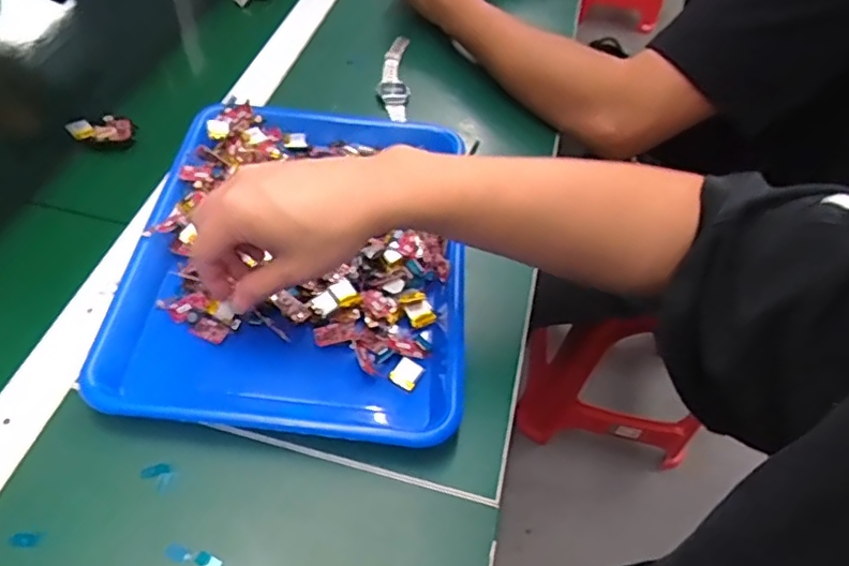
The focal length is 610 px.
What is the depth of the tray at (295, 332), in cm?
49.3
